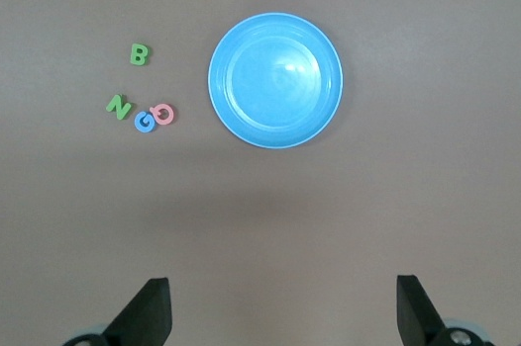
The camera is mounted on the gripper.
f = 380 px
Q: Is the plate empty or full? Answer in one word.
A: Empty
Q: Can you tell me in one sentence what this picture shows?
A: A blue plate and a few small colourful letters lie on a plain greyish-brown surface, with two dark gripper fingers at the bottom edge.
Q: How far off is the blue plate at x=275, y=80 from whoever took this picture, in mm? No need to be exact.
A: Approximately 583 mm.
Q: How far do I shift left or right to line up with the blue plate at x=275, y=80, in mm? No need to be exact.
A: Left: 36 mm.
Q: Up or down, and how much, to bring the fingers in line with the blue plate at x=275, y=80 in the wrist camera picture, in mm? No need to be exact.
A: Up: 107 mm.
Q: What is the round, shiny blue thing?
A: A plate
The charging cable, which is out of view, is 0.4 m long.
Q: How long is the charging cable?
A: 0.4 m
